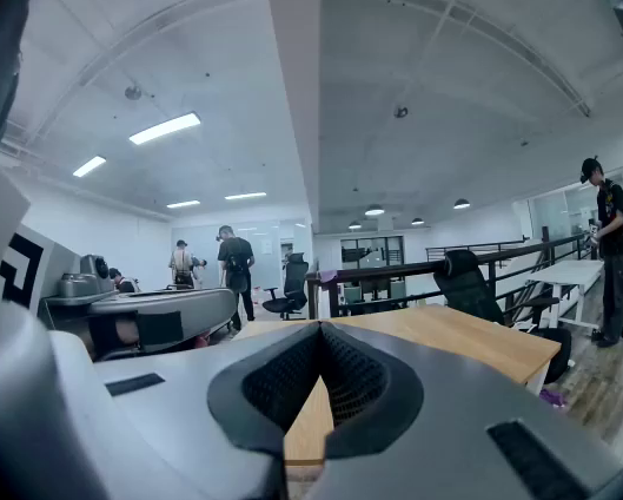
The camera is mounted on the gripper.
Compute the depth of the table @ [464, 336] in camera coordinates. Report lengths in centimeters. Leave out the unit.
55
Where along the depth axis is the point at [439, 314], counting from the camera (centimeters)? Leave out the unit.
83
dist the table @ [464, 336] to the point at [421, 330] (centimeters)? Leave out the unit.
19
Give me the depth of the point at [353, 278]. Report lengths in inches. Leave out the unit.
45
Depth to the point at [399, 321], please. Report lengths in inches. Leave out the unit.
34
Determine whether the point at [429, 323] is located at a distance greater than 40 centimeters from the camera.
Yes
